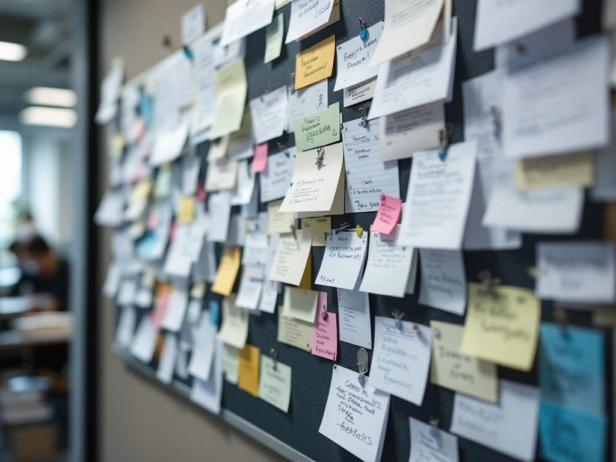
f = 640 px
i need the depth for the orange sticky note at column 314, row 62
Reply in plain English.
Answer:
I'd say 79.7 centimeters.
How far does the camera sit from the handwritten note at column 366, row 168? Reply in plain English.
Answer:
72.5 centimeters from the camera.
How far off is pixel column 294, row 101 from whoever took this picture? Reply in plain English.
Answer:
Looks like 83.7 centimeters.
